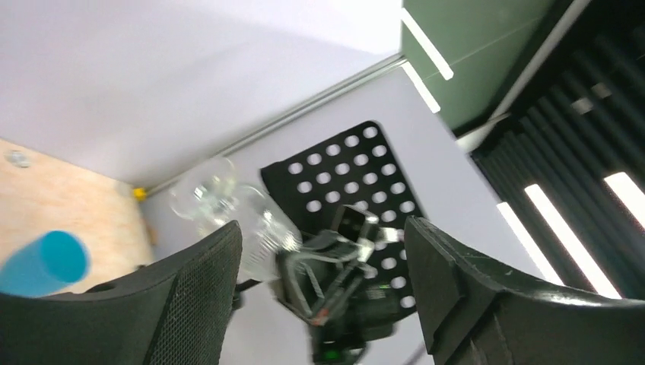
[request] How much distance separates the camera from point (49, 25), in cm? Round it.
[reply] 53 centimetres
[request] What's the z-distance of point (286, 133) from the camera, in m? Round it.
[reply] 1.04 metres
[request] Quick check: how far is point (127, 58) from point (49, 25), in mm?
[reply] 128 millimetres
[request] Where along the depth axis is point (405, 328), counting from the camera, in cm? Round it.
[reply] 78 centimetres
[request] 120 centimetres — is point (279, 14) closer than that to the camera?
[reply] yes
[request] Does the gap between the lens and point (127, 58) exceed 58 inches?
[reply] no
